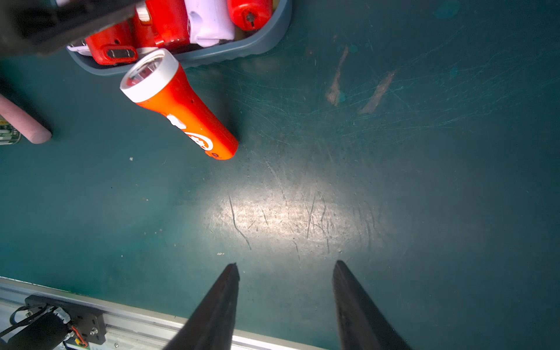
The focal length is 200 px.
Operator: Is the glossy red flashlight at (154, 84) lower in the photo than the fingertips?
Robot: No
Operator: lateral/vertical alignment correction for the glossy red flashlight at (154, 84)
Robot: 10.2 centimeters to the left, 7.5 centimeters up
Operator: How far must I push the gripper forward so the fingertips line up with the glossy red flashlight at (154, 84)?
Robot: About 10.0 centimeters
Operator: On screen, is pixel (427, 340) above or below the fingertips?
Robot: Below
